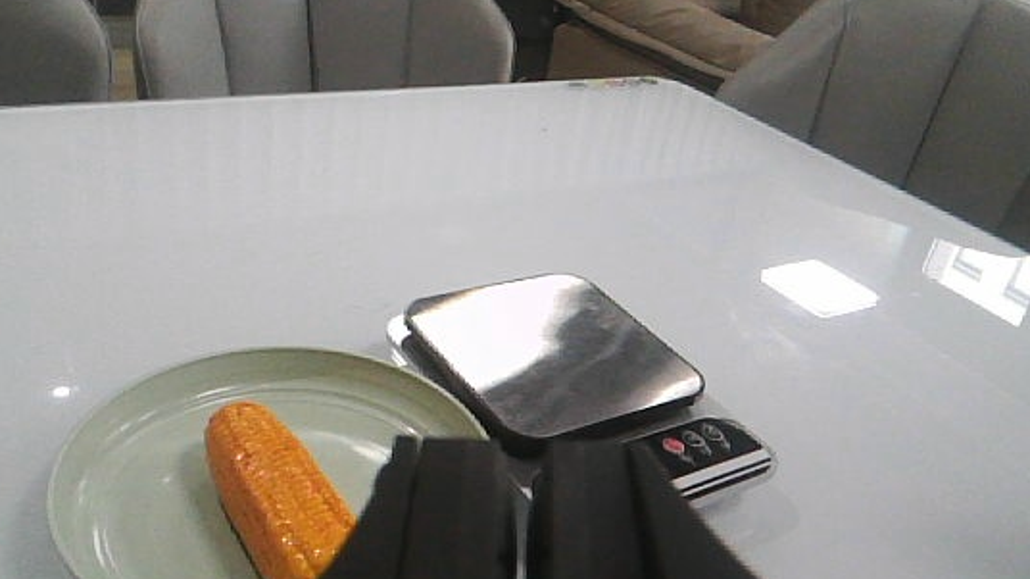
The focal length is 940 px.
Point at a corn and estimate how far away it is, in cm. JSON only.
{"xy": [285, 510], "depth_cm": 38.4}
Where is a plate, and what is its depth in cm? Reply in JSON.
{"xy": [141, 529], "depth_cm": 41.0}
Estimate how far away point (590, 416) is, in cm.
49.1
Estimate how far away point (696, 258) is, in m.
0.760
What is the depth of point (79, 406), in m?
0.488
